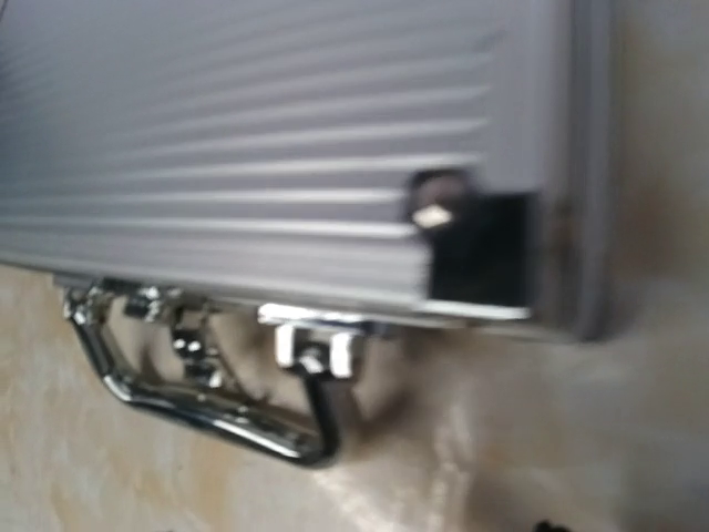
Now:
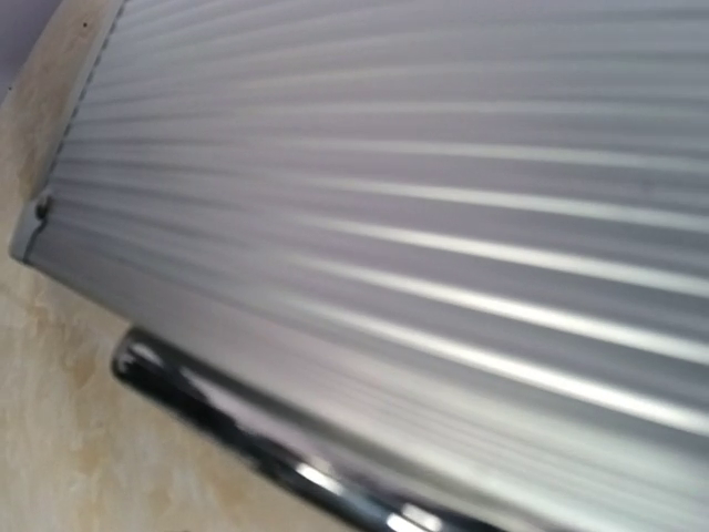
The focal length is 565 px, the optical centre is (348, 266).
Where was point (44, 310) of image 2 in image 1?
out of view
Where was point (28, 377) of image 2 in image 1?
out of view
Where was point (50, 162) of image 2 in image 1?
out of view
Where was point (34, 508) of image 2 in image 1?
out of view
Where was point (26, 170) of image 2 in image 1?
out of view
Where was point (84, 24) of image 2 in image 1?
out of view
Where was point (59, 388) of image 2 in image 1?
out of view
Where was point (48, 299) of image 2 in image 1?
out of view
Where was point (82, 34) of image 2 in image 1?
out of view
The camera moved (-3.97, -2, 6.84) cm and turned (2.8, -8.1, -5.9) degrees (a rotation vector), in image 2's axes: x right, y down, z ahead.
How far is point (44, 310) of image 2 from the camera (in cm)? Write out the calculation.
Match in image 1: out of view, so can't triangulate
Estimated depth ≈ 26.1 cm
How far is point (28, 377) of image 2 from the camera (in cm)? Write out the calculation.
Match in image 1: out of view, so can't triangulate
Estimated depth ≈ 25.4 cm
